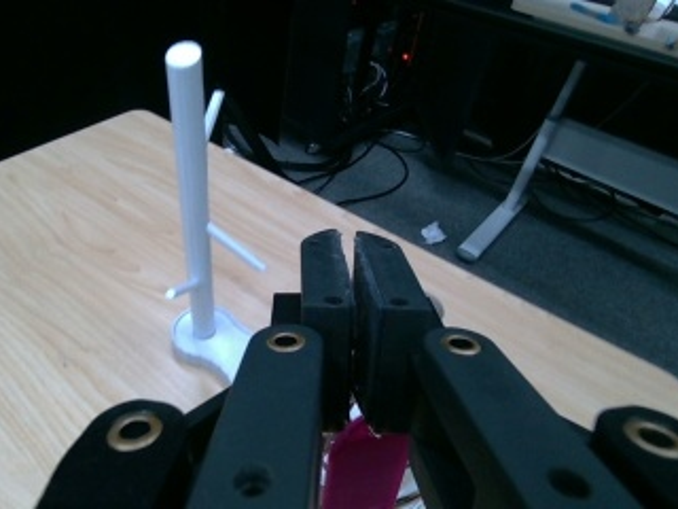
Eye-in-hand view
Is the gap between the camera and pixel <62, 297> smaller than 96 centimetres? Answer in JSON.

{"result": true}

distance camera the stand
Answer in cm. Answer in JSON.

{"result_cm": 30.6}

